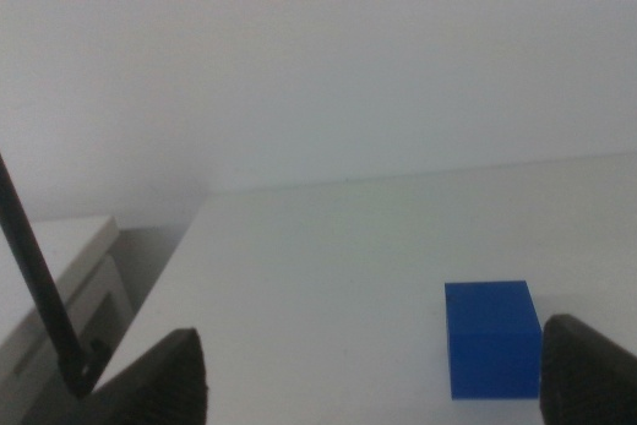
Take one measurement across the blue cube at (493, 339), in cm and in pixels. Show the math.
True span ≈ 6.9 cm
Edges: (491, 281), (496, 398)
Span in the image = √((496 - 491)² + (398 - 281)²) = 117 px
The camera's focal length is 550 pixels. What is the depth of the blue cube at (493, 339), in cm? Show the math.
Distance from the camera = focal length · true span / span in the image = 550 · 6.9 / 117 = 32.4 cm
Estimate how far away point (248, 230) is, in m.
0.576
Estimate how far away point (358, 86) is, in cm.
60.1
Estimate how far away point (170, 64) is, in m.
0.594
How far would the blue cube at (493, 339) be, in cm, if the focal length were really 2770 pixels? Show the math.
Distance from the camera = focal length · true span / span in the image = 2770 · 6.9 / 117 = 163.4 cm
